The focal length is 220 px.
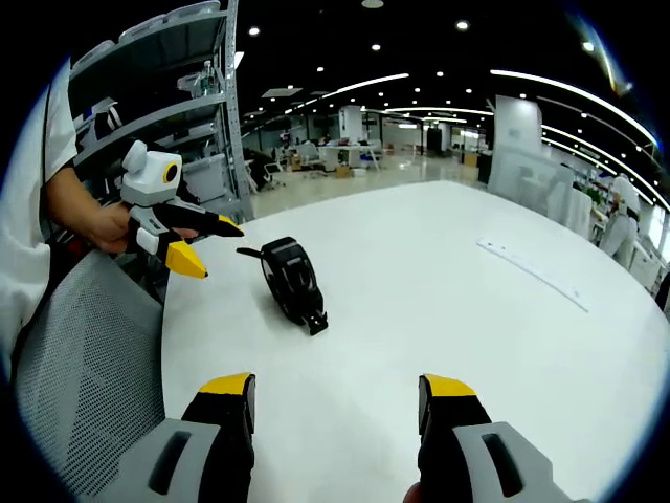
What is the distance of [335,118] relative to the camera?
17.211ft

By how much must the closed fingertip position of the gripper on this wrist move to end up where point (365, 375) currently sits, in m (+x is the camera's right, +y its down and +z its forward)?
(0.022, 0.041, 0.063)

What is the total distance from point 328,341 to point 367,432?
0.109 m

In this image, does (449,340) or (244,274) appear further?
(244,274)

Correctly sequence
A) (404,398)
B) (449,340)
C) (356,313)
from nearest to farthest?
1. (404,398)
2. (449,340)
3. (356,313)

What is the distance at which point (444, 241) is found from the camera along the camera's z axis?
0.386m

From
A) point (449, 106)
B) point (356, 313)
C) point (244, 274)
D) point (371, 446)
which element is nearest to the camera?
point (371, 446)

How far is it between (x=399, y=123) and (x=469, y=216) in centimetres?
601.5

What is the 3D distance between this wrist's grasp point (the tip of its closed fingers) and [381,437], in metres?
0.083

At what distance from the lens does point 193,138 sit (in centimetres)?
170.6

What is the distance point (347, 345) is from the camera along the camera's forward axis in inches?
8.73

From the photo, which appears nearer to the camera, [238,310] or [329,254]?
[238,310]

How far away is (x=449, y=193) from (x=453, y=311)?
57.4 centimetres

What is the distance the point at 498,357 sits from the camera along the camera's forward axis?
17.9cm

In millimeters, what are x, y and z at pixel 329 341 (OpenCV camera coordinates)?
(-9, 81, 230)

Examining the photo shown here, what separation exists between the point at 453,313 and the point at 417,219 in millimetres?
298

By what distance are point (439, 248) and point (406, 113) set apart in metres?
6.336

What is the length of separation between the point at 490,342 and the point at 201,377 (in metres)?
0.329

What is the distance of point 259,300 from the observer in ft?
0.996

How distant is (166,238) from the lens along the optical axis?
161mm

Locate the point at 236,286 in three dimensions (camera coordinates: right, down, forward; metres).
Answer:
(-0.166, 0.034, 0.333)

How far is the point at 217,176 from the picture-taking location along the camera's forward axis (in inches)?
43.58

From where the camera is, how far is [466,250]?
355 millimetres

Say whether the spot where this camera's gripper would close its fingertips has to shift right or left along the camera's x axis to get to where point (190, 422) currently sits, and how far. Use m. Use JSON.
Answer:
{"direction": "left", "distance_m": 0.057}

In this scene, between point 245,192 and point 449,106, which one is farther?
point 449,106

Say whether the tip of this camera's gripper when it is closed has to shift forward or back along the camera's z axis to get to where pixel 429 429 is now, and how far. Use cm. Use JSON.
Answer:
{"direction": "back", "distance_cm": 6.5}

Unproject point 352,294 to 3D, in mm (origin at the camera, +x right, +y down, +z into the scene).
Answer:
(19, 39, 295)
